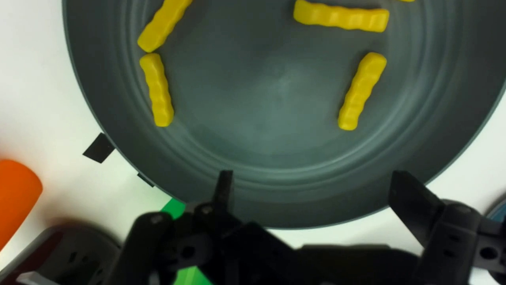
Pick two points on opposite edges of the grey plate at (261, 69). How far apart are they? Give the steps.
True size ≈ 24.4 cm
Edge pixels: (94, 113), (488, 113)
Apparent size = 488 - 94 = 394 px
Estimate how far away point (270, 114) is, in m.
0.220
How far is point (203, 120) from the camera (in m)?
0.230
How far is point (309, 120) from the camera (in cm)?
21.9
